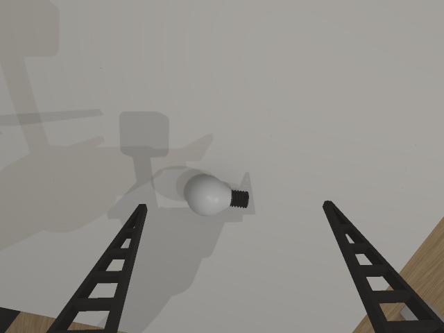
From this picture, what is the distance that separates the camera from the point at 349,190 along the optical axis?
273mm

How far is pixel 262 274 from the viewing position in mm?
306

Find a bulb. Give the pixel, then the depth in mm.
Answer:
[213, 196], 223 mm

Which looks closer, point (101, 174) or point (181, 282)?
point (101, 174)

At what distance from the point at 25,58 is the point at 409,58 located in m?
0.332

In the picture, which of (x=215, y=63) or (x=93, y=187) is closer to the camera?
(x=215, y=63)

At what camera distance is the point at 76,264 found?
0.282m

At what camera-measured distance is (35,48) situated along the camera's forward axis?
20.5 cm

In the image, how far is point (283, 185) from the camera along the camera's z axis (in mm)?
265

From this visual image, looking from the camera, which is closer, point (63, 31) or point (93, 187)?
point (63, 31)

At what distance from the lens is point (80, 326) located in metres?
1.404

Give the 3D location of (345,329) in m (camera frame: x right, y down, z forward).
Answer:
(0.172, 0.228, 0.352)

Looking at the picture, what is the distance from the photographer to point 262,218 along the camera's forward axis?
278mm

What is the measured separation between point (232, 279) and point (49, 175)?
0.750 ft

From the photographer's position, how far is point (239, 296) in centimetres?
31.6

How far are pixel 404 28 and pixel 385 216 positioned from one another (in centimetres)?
19.3

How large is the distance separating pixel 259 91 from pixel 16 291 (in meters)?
0.348

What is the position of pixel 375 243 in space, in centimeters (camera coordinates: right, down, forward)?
(18.4, 9.2, 30.1)
